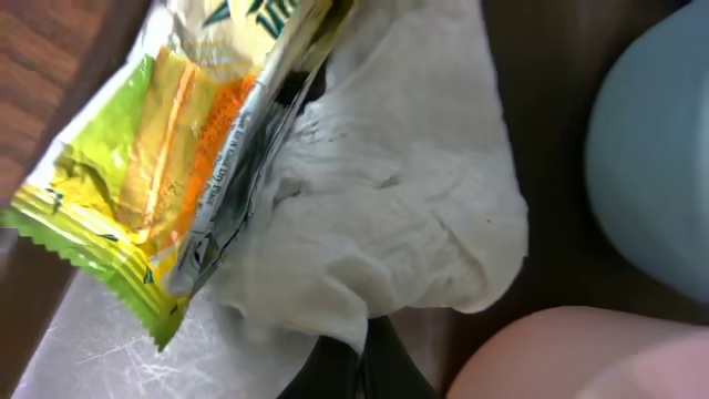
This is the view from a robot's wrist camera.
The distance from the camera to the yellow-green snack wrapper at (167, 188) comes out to 0.090 meters.
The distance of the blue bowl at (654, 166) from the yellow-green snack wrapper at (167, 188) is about 0.132 meters.
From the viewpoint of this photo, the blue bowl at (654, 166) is 0.100 meters away.
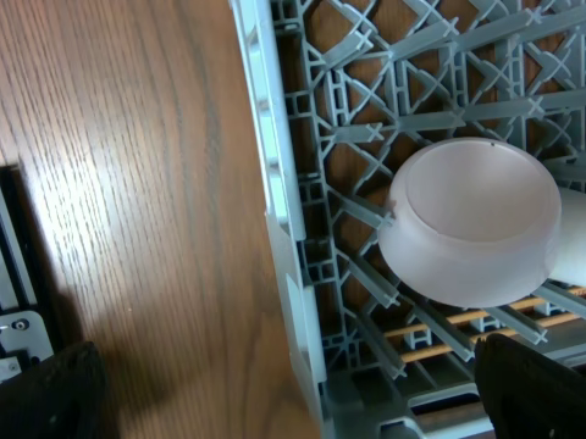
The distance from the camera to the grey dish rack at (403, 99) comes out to 0.310 meters.
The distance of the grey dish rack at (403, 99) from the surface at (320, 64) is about 0.072 meters.
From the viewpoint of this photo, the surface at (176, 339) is 0.330 meters away.
